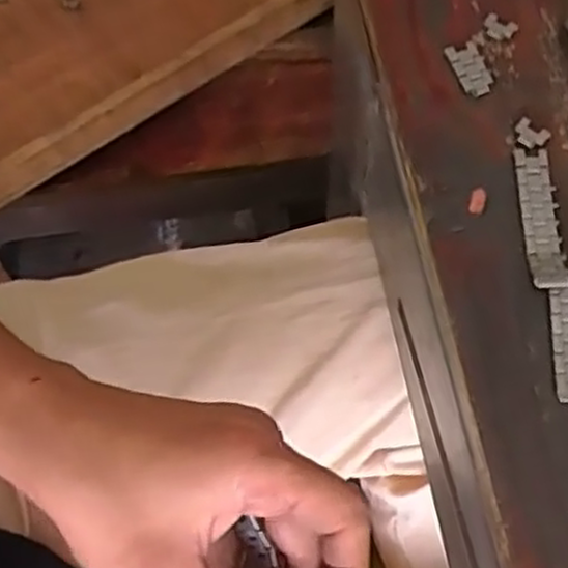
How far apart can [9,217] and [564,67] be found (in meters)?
0.407

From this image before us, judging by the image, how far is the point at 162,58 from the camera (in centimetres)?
56.5

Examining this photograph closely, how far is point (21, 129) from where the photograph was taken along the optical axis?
54.8 centimetres

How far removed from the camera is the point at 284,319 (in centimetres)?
43.1

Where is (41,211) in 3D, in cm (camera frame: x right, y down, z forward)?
(-17.4, -5.1, 59.3)

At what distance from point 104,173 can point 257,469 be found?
37.7cm

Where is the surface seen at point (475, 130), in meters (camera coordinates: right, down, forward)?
(0.074, -0.059, 0.317)

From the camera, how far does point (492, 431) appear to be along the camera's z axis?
27.2cm

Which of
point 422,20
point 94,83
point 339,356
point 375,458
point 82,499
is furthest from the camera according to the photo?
point 94,83

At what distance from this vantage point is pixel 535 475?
0.865 ft

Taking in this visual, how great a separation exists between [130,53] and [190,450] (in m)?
0.412

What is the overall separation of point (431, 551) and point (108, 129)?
0.347m

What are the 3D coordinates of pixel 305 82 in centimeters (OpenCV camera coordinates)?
(1.6, -14.8, 60.6)

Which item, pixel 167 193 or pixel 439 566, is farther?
pixel 167 193

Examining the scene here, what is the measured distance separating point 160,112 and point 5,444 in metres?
0.361

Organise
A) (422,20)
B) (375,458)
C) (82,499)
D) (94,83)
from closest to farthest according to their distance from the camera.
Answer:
(82,499) < (422,20) < (375,458) < (94,83)

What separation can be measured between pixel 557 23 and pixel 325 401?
0.217 meters

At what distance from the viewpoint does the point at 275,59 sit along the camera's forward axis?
60.2 cm

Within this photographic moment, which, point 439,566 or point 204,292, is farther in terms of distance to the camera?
point 439,566

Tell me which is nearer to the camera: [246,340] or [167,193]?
[246,340]

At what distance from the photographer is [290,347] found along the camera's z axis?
0.428 metres

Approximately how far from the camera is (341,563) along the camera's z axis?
0.850 ft

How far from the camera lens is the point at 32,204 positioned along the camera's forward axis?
582 millimetres
